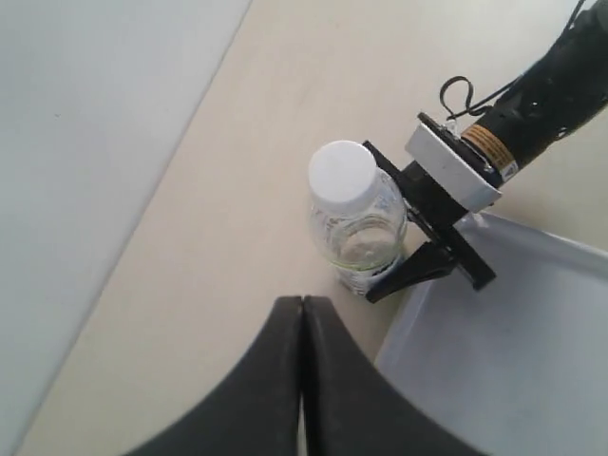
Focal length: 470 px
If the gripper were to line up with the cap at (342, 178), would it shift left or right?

Right.

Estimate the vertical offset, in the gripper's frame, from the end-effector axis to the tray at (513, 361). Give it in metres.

Down: 0.191 m.

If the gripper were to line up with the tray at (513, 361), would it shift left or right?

Right.

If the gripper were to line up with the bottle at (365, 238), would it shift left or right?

Right.

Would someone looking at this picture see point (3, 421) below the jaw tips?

Yes.

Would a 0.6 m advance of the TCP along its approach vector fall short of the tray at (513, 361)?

No.

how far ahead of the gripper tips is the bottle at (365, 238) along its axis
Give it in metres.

~0.174 m.

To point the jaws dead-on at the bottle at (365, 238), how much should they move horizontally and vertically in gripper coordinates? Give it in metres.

Right: 0.039 m; down: 0.053 m.

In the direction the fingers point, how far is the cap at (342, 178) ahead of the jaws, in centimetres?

~13.5 cm.

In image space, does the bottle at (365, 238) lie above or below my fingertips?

Above.

